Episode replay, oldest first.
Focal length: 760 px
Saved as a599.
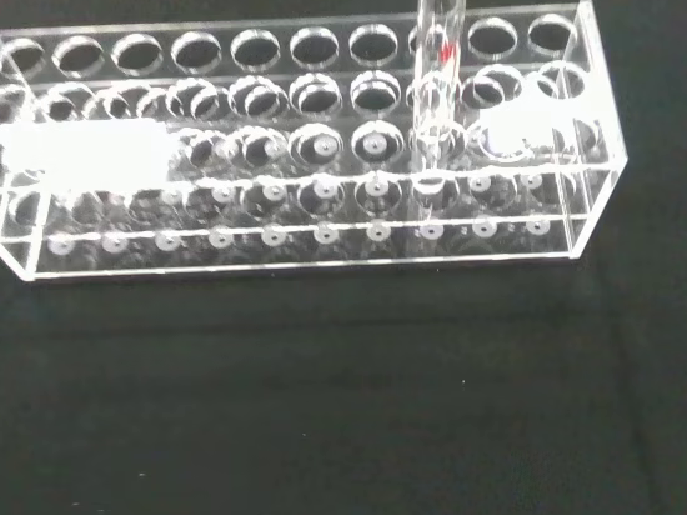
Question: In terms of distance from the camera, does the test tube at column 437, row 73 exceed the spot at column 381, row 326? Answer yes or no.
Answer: no

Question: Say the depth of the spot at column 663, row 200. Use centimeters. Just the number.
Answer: 34.9

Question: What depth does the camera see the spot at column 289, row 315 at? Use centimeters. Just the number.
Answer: 33.0

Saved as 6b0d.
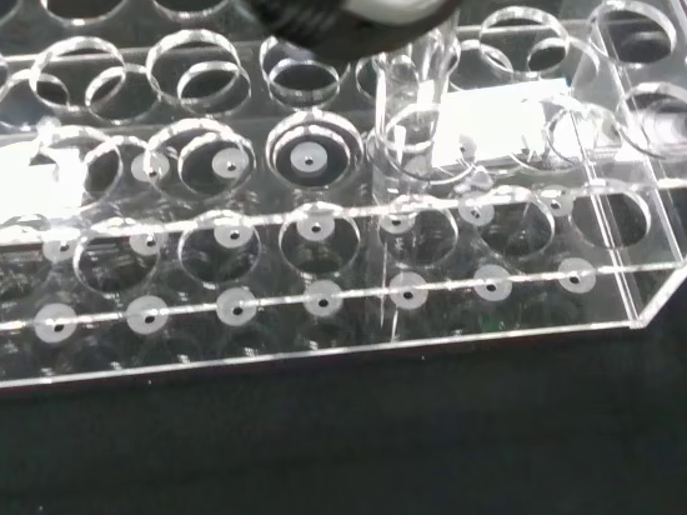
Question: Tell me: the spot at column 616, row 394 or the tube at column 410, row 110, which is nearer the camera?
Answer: tube at column 410, row 110

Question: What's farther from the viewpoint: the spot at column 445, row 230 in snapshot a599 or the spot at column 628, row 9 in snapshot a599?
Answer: spot at column 628, row 9 in snapshot a599

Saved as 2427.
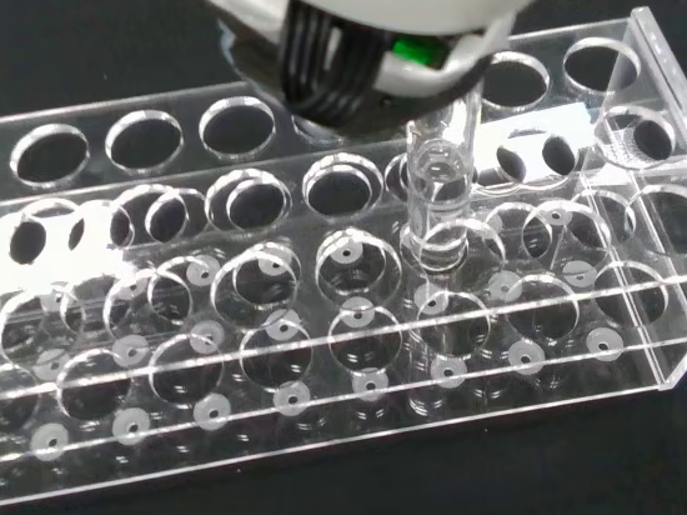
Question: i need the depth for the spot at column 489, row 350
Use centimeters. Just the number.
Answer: 20.0

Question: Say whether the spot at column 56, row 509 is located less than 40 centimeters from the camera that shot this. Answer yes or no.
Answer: yes

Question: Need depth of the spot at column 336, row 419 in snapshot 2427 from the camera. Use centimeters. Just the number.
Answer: 22.7

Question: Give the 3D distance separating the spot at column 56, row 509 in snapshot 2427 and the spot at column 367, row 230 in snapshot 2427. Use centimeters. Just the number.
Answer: 12.3

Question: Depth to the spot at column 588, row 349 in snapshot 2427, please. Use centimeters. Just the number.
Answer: 19.8

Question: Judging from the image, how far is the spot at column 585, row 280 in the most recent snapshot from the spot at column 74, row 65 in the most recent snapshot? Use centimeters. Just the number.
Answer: 23.1

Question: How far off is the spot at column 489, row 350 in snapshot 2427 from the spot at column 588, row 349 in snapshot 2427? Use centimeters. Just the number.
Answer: 2.6

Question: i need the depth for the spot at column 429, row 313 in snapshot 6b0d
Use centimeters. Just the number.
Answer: 21.2

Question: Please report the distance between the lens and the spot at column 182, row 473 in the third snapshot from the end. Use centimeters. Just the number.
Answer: 30.0

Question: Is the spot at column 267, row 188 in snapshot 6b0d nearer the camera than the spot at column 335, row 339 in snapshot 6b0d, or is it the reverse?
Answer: spot at column 267, row 188 in snapshot 6b0d

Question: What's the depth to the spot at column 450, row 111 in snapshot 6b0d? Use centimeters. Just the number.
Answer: 16.2

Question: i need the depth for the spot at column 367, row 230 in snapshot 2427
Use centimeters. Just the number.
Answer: 18.5

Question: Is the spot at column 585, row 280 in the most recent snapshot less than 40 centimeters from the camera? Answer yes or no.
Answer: yes

